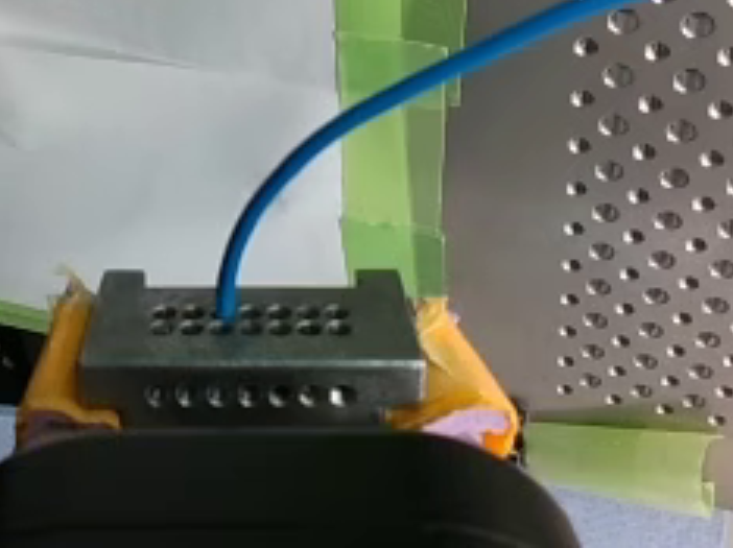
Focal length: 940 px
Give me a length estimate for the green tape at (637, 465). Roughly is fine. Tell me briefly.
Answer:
That's around 7 cm.
